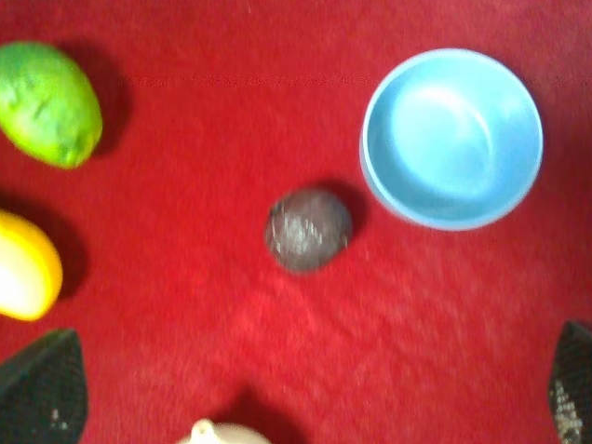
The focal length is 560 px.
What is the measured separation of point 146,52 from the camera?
41.2 cm

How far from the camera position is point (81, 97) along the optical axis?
366 mm

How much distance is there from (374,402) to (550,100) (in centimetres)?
25.5

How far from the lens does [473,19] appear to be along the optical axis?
0.420 metres

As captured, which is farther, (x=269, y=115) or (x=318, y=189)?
(x=269, y=115)

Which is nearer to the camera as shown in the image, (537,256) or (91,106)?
(91,106)

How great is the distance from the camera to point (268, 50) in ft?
1.360

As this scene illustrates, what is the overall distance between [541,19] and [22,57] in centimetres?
35.9

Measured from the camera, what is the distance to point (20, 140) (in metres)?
0.358

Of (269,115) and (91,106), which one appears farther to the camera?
(269,115)

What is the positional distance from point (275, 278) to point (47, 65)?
204 millimetres

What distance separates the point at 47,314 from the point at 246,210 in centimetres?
15.8

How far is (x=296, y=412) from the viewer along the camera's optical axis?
1.331 feet

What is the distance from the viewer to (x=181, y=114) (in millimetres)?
410

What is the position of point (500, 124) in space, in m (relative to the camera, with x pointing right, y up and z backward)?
(0.144, 0.069, -0.401)

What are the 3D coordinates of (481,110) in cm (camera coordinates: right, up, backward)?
(13.3, 8.0, -40.8)

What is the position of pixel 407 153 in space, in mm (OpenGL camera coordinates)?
(81, 50, -412)

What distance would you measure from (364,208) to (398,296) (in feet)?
0.226

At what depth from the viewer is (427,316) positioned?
0.412 meters

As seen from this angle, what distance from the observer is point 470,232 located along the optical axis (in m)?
0.416

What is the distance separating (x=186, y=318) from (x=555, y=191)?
0.929 ft
